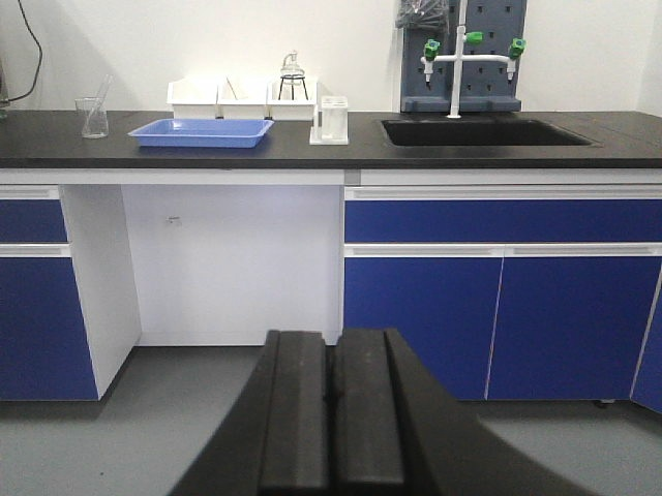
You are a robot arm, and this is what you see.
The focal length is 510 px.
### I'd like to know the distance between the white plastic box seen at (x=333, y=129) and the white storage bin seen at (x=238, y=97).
around 671 mm

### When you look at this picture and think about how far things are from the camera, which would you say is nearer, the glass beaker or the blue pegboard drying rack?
the glass beaker

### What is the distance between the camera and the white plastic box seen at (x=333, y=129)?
around 1309 mm

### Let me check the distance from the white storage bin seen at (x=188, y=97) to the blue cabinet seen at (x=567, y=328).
around 1379 mm

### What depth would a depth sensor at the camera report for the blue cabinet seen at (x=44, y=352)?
around 1361 mm

